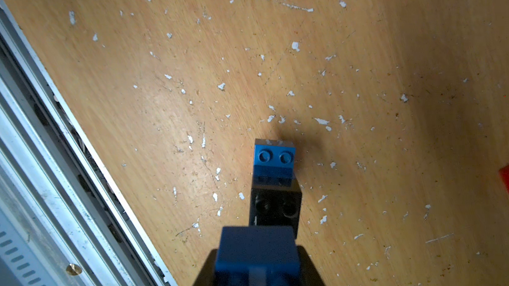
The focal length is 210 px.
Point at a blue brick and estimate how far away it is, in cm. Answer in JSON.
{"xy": [257, 264], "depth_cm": 7.3}
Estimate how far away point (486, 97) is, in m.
0.201
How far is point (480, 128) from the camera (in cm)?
20.8
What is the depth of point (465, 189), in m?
0.222
